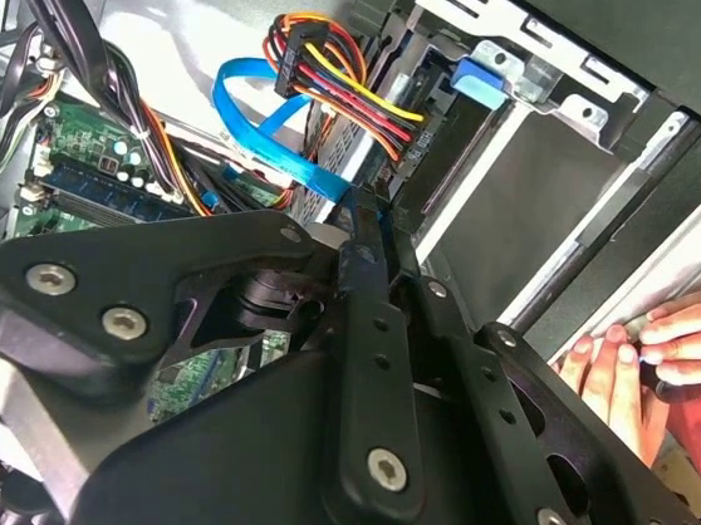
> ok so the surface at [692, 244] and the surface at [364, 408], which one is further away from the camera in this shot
The surface at [692, 244].
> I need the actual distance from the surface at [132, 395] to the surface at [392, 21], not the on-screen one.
19.9 cm.
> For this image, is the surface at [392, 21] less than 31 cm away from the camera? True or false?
True.
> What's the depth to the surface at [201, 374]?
40.9 cm.
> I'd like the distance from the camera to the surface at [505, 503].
7.1 cm.
